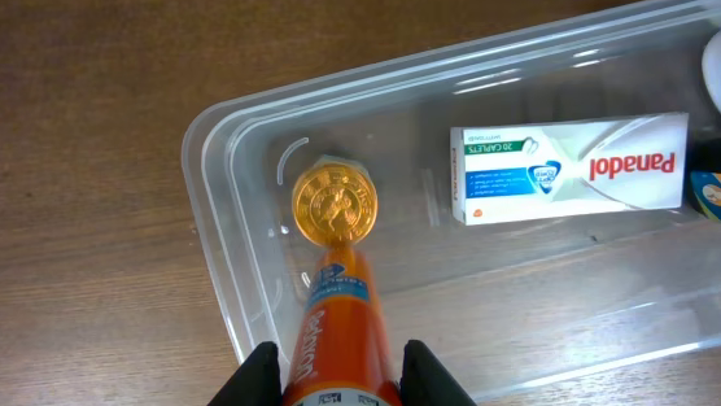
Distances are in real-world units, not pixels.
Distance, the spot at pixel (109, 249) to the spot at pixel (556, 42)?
about 29.2 cm
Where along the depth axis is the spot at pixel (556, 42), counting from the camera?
about 24.9 cm
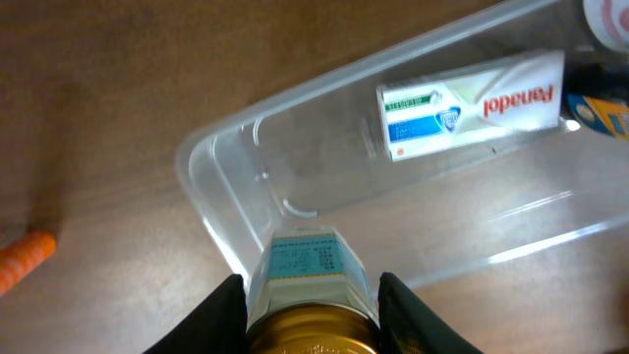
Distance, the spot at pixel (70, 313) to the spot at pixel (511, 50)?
about 47.3 cm
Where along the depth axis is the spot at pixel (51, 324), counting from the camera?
about 33.4 cm
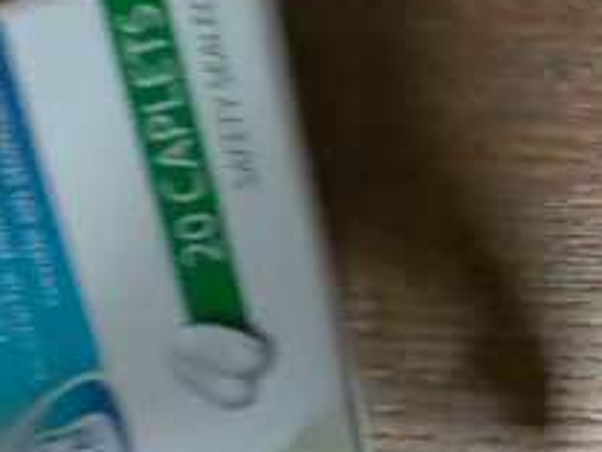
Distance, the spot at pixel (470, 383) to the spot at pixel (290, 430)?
about 3.6 cm
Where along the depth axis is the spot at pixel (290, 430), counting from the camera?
about 8.7 cm
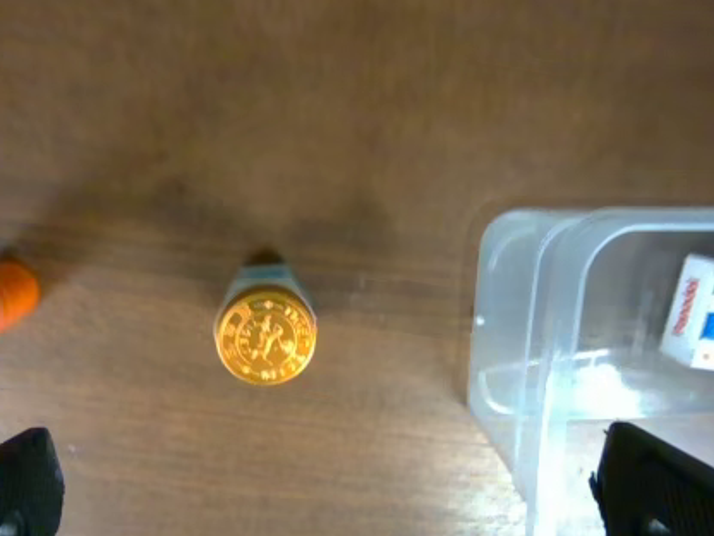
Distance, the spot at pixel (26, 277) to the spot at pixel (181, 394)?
about 8.9 cm
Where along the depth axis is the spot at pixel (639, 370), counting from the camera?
about 30.9 cm
